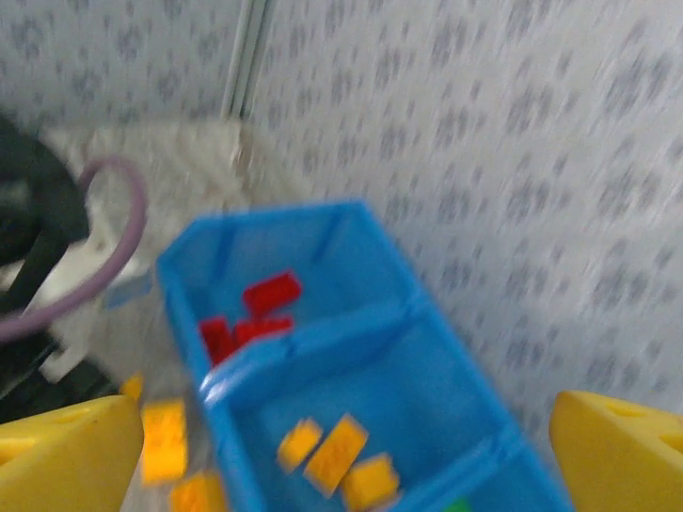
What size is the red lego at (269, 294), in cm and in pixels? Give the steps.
Actual size ≈ 6.6 cm
Opposite edges: (247, 306), (296, 282)
Apparent size = √((296 - 247)² + (306 - 282)²) = 55 px
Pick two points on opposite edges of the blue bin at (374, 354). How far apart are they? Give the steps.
Actual size ≈ 24.4 cm
Opposite edges: (209, 424), (458, 341)
Apparent size = √((458 - 209)² + (424 - 341)²) = 262 px
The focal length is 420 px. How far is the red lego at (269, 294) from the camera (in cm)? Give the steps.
Distance from the camera = focal length × actual size / apparent size = 420 × 6.6 / 55 = 50.4 cm
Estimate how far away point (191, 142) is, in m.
0.633
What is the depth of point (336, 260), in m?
0.551
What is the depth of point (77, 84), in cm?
57.4
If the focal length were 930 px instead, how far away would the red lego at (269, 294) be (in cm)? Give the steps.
Distance from the camera = focal length × actual size / apparent size = 930 × 6.6 / 55 = 111.6 cm
